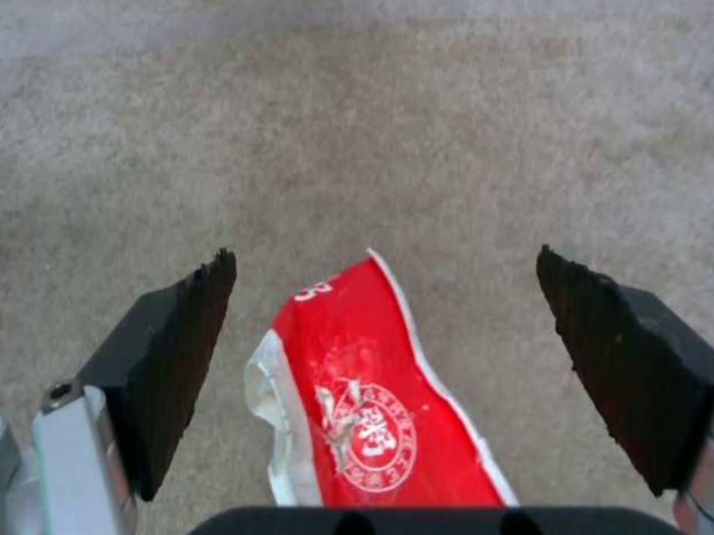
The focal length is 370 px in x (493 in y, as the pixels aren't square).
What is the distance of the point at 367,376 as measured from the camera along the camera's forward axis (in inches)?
7.02

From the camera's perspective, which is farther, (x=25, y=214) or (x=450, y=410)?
(x=25, y=214)

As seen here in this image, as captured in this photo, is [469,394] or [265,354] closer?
[265,354]

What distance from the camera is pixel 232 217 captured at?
270 millimetres

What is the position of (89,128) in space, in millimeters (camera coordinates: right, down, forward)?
(-235, -92, 324)

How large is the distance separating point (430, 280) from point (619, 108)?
0.208 metres

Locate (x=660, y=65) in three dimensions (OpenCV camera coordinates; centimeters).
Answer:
(26.8, -13.4, 32.3)

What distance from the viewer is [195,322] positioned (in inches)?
3.90

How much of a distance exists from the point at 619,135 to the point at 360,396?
0.860ft

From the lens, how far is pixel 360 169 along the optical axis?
0.936 ft

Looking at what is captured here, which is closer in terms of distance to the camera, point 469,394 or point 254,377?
point 254,377

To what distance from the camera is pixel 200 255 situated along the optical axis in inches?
10.07

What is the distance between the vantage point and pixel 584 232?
0.243 meters

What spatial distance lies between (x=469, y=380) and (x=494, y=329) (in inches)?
1.21

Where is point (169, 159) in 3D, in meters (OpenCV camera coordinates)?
(-0.153, -0.066, 0.302)

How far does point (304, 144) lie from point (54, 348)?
197 millimetres

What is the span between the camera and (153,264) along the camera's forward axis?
25.4 centimetres

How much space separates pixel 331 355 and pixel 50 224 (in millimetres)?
240

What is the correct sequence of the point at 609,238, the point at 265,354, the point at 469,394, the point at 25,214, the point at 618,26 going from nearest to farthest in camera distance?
the point at 265,354
the point at 469,394
the point at 609,238
the point at 25,214
the point at 618,26

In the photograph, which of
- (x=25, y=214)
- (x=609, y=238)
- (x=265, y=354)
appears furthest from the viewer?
(x=25, y=214)

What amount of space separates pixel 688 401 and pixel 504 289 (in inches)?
6.35

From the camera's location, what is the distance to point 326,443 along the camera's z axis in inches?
6.23

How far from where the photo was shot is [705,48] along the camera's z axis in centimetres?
32.9
